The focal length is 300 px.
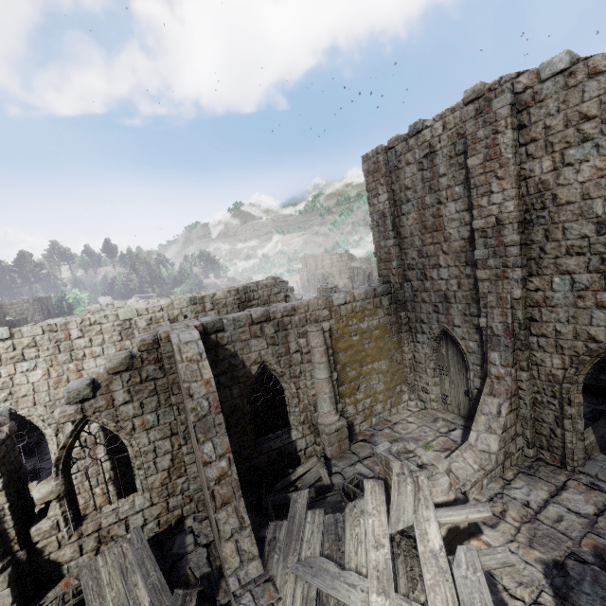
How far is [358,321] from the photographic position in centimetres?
1291

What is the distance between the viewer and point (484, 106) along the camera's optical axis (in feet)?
31.1

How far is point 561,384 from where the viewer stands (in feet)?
29.9

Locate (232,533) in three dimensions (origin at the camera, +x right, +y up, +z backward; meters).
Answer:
(-1.57, -5.12, -6.73)

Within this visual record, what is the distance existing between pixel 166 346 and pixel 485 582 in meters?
8.87

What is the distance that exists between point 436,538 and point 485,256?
8067 millimetres

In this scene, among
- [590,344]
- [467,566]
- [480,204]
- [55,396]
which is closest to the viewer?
[467,566]

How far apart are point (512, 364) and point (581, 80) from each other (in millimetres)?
7776

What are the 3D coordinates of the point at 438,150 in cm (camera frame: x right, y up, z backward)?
(496, 558, -1105)

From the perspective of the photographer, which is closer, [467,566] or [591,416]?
[467,566]

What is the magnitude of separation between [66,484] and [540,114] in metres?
16.6

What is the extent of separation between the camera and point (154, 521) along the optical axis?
9328mm

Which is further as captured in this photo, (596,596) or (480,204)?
(480,204)

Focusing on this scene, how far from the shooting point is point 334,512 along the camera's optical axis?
8641mm

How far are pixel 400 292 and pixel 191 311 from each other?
939 centimetres

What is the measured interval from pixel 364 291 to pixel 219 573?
10.2 m

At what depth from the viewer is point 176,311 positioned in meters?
13.1

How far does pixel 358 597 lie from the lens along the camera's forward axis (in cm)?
543

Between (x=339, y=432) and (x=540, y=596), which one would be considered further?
(x=339, y=432)

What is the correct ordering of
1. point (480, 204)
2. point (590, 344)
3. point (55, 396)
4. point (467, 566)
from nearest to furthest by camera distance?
point (467, 566) < point (590, 344) < point (480, 204) < point (55, 396)

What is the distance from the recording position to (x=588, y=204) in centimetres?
783

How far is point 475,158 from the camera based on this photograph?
9609 mm

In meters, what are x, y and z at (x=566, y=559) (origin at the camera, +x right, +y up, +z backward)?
(5.92, -5.75, -6.80)
